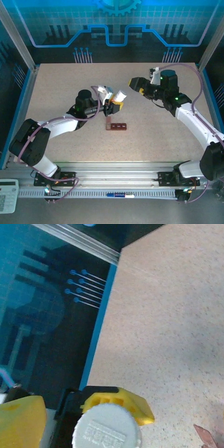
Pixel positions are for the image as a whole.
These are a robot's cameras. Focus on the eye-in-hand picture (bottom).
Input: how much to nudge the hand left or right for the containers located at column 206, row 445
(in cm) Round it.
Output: right: 11
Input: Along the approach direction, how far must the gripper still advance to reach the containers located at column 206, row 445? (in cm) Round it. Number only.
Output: 14
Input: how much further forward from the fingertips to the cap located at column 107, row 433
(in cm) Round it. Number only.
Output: 2
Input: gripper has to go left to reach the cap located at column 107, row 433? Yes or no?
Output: yes
